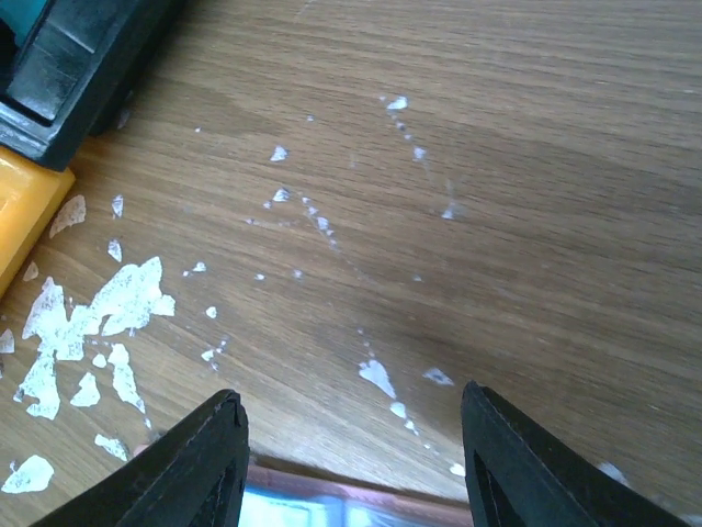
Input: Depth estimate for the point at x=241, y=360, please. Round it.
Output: 15 cm or so.
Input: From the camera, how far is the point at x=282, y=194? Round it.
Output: Approximately 15 cm.
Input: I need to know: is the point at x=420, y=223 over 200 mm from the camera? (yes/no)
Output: no
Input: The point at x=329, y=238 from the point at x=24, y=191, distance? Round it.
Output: Close to 11 cm.
